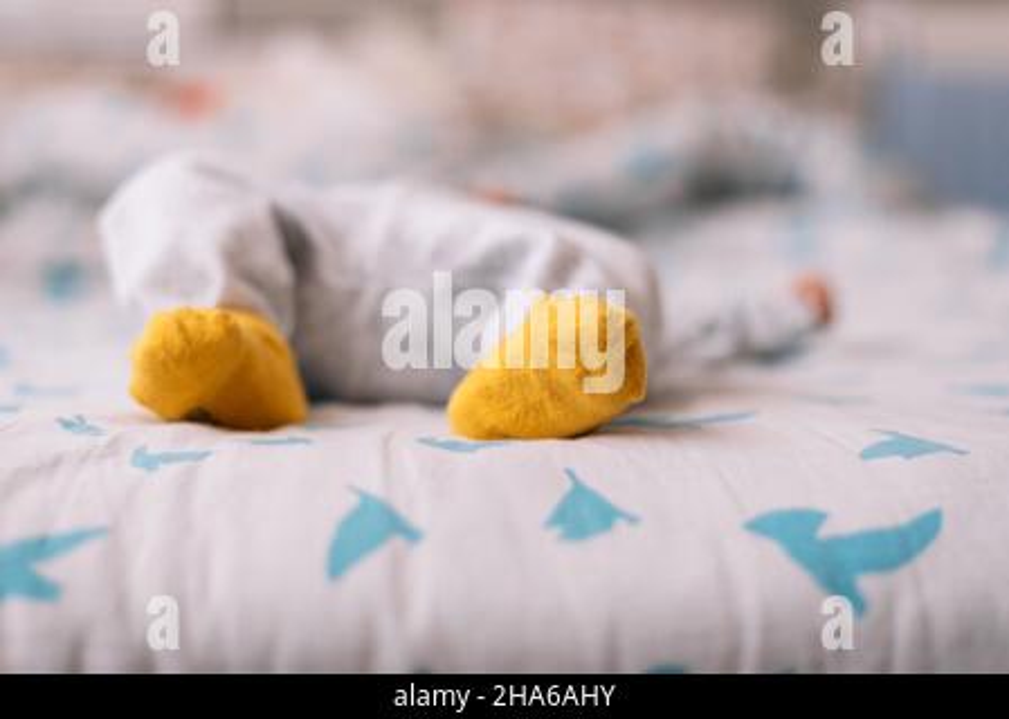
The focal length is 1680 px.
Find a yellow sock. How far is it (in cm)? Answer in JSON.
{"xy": [553, 378], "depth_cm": 72.0}
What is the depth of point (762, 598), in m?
0.632
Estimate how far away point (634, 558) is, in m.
0.640
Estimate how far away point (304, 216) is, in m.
0.886
